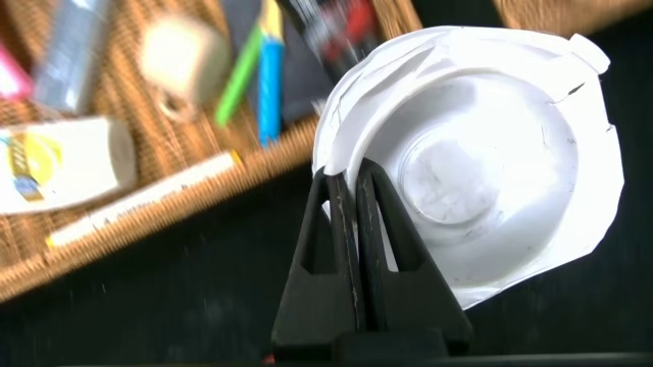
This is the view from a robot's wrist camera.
measured depth of the white bottle at (x=61, y=164) (meters) = 0.22
measured depth of the point at (x=448, y=168) (meters) = 0.13
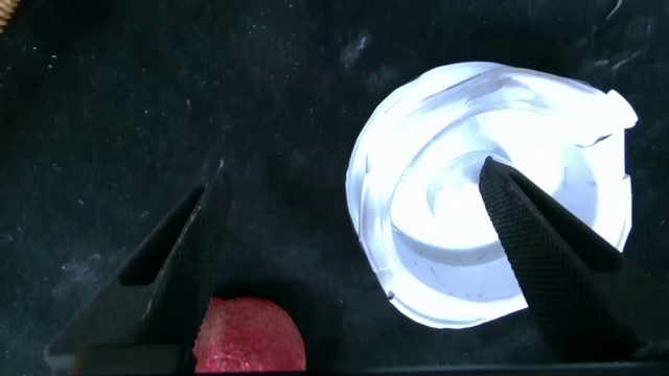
measured depth of the point at (x=172, y=63) (meters) = 0.14
measured depth of the dish at (x=459, y=240) (meters) = 0.14
